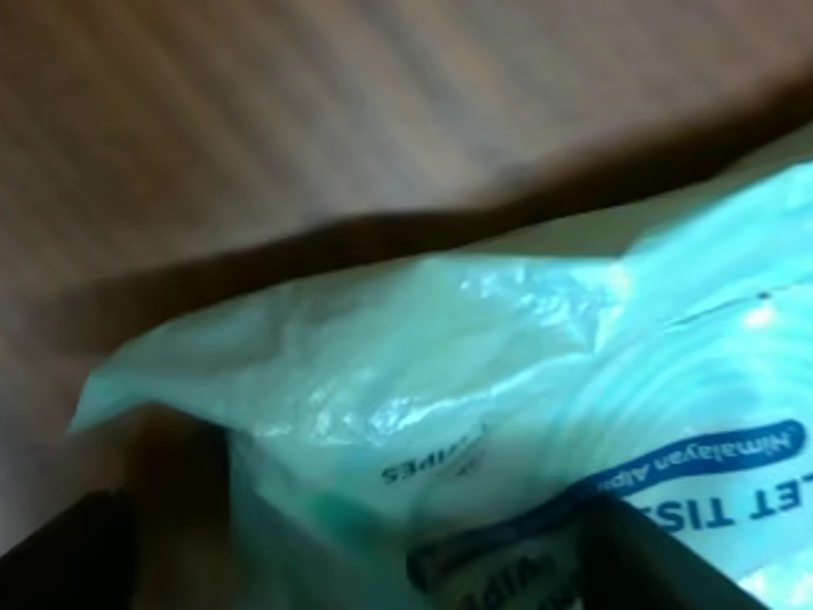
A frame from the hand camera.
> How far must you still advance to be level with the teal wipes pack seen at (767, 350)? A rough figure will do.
Approximately 1 cm
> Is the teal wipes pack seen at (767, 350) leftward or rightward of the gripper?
Right
